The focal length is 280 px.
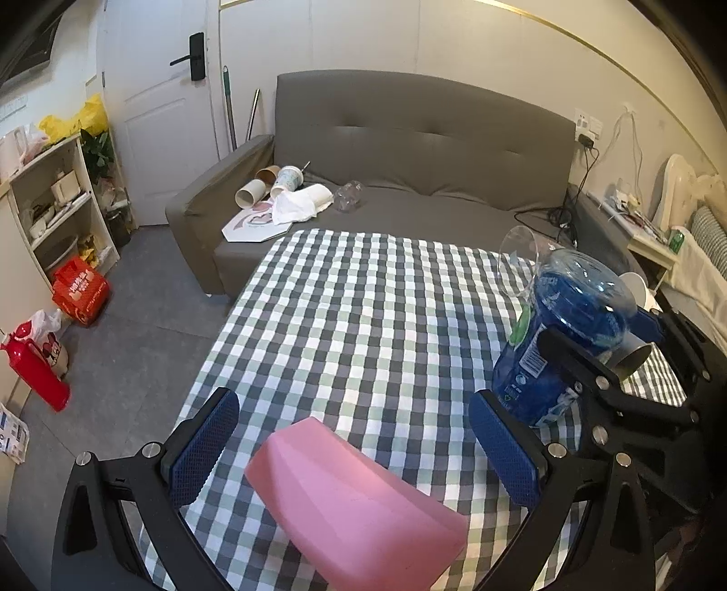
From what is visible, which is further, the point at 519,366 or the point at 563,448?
the point at 519,366

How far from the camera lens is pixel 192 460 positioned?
0.07 metres

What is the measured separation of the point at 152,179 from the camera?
1.16 metres

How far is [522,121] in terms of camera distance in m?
0.69

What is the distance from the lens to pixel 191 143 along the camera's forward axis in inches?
39.86

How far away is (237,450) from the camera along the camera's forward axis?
153 millimetres

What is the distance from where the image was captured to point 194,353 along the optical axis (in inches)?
31.86

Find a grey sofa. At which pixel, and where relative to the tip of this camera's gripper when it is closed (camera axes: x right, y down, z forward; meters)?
(409,150), offset (0.198, -0.595, 0.719)

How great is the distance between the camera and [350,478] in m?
0.10

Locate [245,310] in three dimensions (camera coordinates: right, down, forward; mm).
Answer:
(-95, -1, 236)

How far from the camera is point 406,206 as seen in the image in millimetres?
836

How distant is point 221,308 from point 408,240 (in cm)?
82.4

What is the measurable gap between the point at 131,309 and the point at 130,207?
891 millimetres

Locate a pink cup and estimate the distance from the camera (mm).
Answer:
(359, 505), 90 mm

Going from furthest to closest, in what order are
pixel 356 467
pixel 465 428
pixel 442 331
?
pixel 442 331 > pixel 465 428 > pixel 356 467

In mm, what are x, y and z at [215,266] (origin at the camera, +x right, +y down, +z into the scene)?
(-395, -129, 727)

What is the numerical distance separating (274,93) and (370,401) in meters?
1.18

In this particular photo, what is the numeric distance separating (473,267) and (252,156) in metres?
0.87

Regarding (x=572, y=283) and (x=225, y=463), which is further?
(x=225, y=463)
